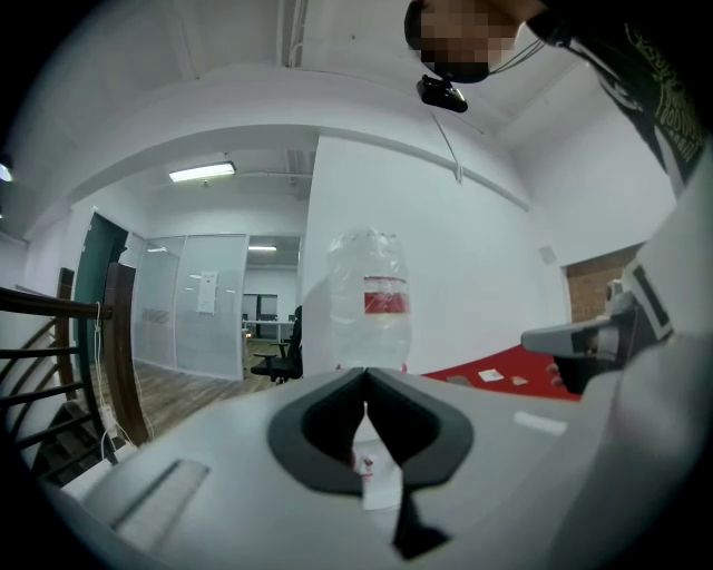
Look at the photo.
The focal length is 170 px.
Q1. Compare the point at (389,307) with the point at (447,274): which one is closer to the camera? Use a full sentence.
A1. Of the point at (389,307) and the point at (447,274), the shallower in depth is the point at (389,307).

Q2. the depth at the point at (412,154)? Use a full sentence.
A2. From the lens, the point at (412,154) is about 95.2 centimetres away.

Q3. depth of the point at (380,292)
Use a full sentence.
A3. From where the picture was taken, the point at (380,292) is about 42.4 centimetres away.

